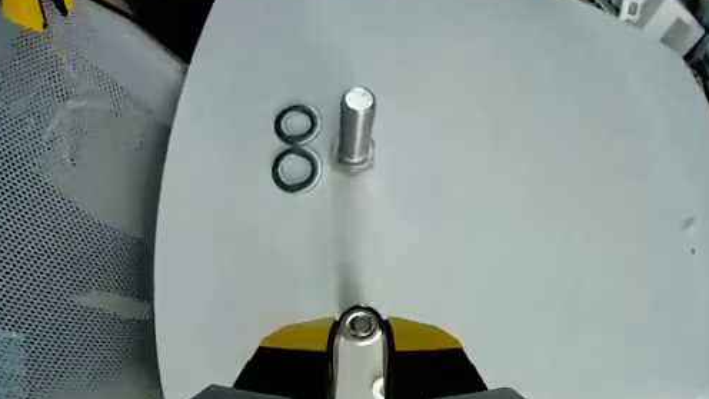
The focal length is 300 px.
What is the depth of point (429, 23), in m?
0.289
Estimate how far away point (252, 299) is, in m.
0.180
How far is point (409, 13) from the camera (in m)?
0.295
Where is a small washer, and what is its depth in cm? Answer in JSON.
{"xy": [300, 115], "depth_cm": 23.4}
